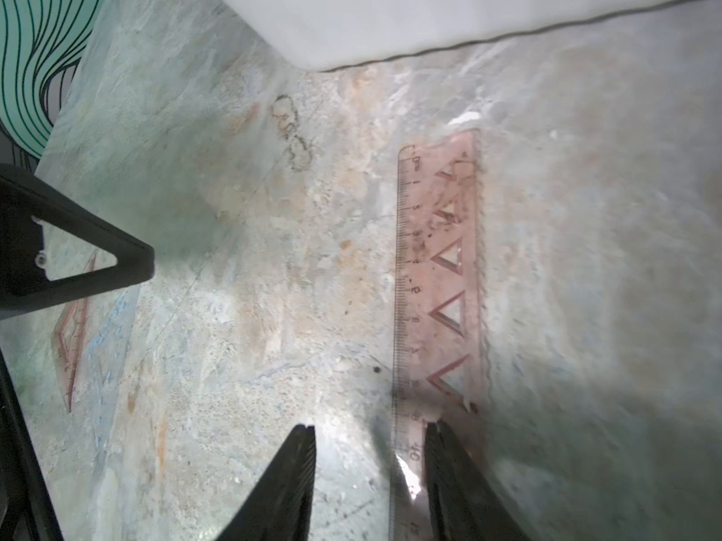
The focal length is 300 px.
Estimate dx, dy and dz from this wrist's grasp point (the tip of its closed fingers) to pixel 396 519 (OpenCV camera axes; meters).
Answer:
(0.010, 0.026, 0.004)

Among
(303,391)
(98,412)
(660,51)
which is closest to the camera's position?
(660,51)

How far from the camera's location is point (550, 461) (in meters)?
0.083

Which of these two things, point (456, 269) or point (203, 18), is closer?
point (456, 269)

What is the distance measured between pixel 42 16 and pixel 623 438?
73.9 centimetres

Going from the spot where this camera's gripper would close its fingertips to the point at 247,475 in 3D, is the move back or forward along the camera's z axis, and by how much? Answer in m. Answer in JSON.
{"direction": "forward", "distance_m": 0.037}

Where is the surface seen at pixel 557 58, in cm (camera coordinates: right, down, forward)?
(6.5, -6.6, 10.0)

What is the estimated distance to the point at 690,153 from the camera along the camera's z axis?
7.9 cm

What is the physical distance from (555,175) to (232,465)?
0.167 metres

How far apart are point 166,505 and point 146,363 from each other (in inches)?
2.89

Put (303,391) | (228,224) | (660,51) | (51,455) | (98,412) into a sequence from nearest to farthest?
(660,51) → (303,391) → (228,224) → (98,412) → (51,455)

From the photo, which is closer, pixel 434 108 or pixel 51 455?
pixel 434 108

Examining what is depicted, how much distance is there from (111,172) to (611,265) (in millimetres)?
368

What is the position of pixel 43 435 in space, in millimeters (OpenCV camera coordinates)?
(-249, 120, 242)

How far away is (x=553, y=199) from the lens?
93 millimetres

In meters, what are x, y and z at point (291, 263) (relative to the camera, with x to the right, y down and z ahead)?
(-0.032, -0.003, 0.142)

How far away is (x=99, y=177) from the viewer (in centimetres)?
29.4

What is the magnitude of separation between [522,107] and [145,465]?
241 millimetres

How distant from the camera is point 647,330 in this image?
0.255 ft

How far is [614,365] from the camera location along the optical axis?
0.080 m

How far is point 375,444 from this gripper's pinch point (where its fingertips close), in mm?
14

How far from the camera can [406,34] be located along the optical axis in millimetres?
124

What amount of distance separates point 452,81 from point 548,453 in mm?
121

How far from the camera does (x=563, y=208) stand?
9.2cm

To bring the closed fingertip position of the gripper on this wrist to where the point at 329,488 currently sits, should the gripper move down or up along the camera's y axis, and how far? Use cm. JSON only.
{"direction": "down", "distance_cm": 2.5}

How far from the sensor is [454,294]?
0.103 m
